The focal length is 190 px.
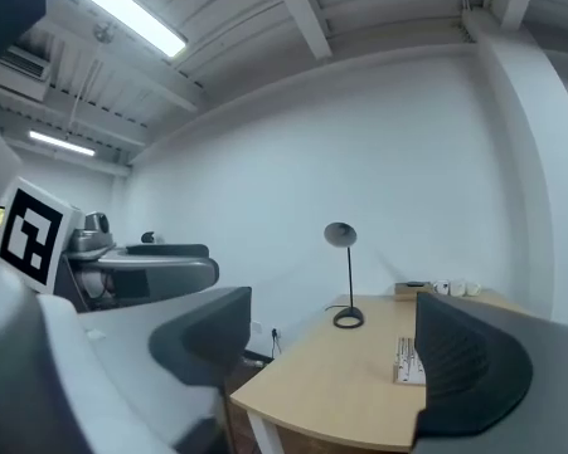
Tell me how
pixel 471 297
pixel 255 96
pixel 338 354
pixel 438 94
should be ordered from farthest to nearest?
pixel 255 96 > pixel 438 94 > pixel 471 297 > pixel 338 354

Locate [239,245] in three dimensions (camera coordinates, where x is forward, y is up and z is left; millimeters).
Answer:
(1752, -171, 395)

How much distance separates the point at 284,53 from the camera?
1.482 m

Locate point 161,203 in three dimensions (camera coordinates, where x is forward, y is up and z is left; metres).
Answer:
(2.634, 0.298, 1.771)

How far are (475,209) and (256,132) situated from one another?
1.887 metres

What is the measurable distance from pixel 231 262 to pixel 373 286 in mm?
1254

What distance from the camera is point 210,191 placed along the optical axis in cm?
200.7

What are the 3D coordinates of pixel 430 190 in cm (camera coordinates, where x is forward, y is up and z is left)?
(94.8, 21.1, -90.0)

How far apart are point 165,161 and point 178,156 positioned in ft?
1.287

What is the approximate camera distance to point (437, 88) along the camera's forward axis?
0.861 metres

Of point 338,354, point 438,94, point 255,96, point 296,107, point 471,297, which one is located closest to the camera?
point 338,354

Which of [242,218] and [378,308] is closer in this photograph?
[378,308]

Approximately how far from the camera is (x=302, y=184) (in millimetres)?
1428

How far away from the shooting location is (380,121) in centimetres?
110.4

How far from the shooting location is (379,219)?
1.125 m

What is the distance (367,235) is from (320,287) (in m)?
0.499

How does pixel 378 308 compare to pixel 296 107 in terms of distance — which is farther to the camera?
pixel 296 107

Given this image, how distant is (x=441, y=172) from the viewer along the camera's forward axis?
0.903 metres

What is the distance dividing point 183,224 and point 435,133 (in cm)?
265.2

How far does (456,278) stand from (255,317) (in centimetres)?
157.9

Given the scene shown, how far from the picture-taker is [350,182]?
1230 mm

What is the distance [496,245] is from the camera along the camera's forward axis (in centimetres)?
71.6

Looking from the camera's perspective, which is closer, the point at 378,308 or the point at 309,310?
the point at 378,308
